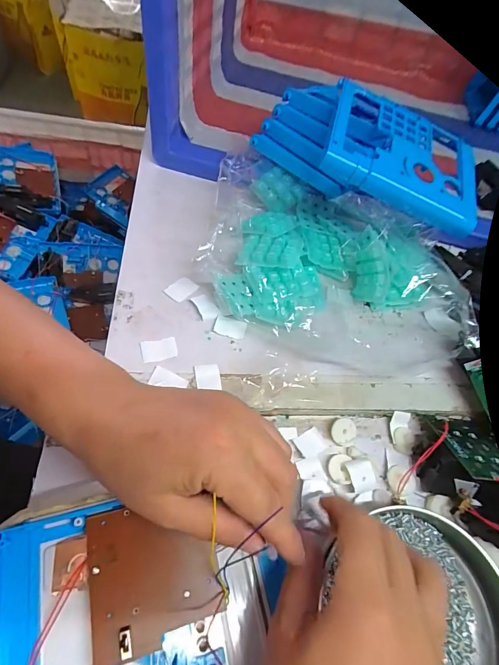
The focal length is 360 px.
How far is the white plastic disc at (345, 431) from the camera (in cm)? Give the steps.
Edges: (343, 417), (343, 446)
True span ≈ 2.5 cm
Span in the image = 446 − 417 = 29 px
Depth = focal length × true span / span in the image = 360 × 2.5 / 29 = 31.0 cm
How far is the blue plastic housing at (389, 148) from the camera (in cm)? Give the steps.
Edges: (330, 125), (476, 194)
True span ≈ 16.5 cm
Span in the image = √((476 − 330)² + (194 − 125)²) = 161 px
Depth = focal length × true span / span in the image = 360 × 16.5 / 161 = 36.9 cm
